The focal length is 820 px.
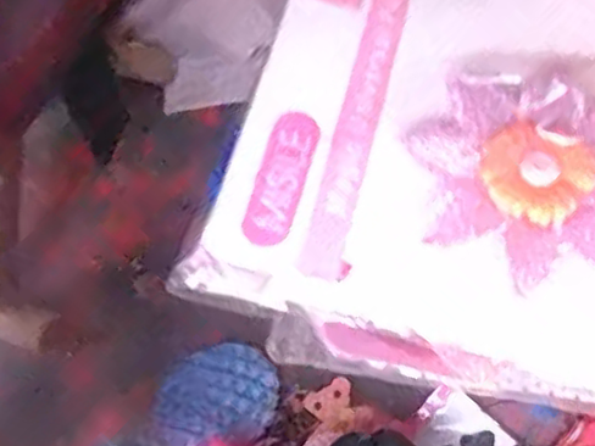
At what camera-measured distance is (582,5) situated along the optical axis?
0.527ft

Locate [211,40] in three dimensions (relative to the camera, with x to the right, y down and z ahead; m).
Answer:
(-0.039, -0.087, 0.408)

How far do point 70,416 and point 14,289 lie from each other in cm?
13.1

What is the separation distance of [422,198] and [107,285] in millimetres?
648

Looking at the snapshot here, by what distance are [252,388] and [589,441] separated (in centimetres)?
26.8

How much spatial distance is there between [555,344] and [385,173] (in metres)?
0.041

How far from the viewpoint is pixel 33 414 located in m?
0.708

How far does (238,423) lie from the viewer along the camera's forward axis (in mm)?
637

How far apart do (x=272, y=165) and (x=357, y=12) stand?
0.128 ft

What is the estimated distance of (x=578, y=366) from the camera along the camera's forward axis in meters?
0.123

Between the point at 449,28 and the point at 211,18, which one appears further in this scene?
the point at 211,18

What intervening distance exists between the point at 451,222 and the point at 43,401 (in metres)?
0.643

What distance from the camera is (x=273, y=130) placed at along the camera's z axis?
0.144 m

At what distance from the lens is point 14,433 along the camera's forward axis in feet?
2.293

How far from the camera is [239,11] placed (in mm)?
379

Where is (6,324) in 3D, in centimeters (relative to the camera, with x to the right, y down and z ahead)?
(-23.3, 8.4, 71.0)

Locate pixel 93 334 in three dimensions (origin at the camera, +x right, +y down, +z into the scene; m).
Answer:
(-0.173, 0.098, 0.740)

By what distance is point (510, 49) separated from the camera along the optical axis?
15.7 cm

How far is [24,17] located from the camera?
0.834 ft
